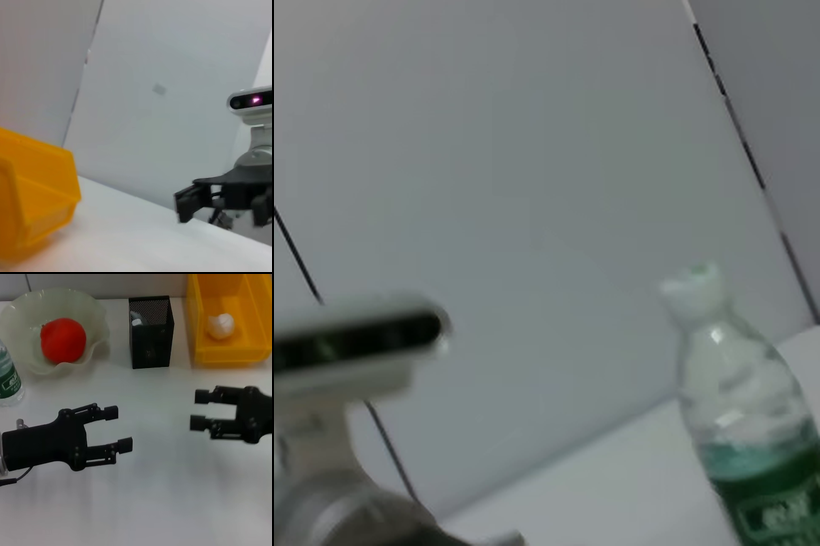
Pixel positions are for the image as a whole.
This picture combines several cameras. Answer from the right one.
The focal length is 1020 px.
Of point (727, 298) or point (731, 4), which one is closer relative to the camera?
point (727, 298)

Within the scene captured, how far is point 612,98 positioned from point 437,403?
11.93 inches

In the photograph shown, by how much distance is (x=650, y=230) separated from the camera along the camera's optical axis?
35.70 inches

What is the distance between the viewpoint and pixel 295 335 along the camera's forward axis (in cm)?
41.0

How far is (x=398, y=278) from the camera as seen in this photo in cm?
84.9

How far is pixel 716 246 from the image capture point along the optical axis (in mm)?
924

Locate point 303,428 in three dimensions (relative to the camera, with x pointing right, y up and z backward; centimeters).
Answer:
(-10.5, -6.7, -44.2)

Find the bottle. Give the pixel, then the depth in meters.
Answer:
(758, 472), 0.482 meters

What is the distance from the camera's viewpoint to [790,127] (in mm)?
853

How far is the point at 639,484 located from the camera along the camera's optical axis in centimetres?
76.2

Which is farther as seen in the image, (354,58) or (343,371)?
(354,58)

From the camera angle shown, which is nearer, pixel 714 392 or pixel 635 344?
pixel 714 392

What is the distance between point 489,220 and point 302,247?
0.16 m

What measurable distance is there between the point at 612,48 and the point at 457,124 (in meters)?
0.15

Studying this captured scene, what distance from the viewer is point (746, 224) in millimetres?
931

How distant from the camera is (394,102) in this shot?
32.98 inches

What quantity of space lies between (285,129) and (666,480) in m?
0.40

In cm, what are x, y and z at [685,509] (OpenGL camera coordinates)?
(9.2, -15.8, -68.3)
